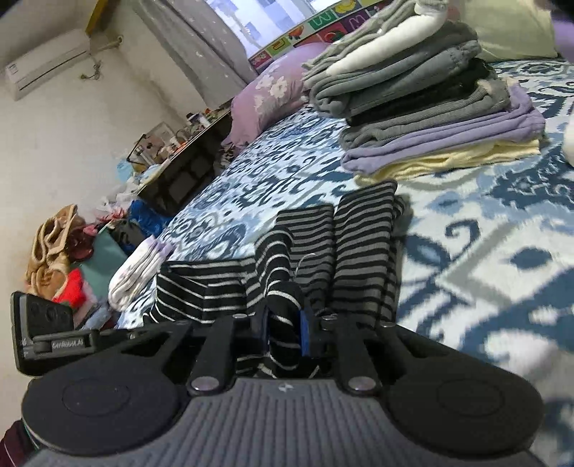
Question: Work out how far the spot at (216, 112) is from the camera's viewpoint. [m] Roughly is fine.
Answer: ~1.7 metres

Question: The spot at (148, 101) — depth? [m] Roughly is fine.
Answer: ~1.8 metres

Question: In this photo, does the spot at (188, 219) lie less than 0.34 metres from the point the shot was taken from? True or false?
Answer: false

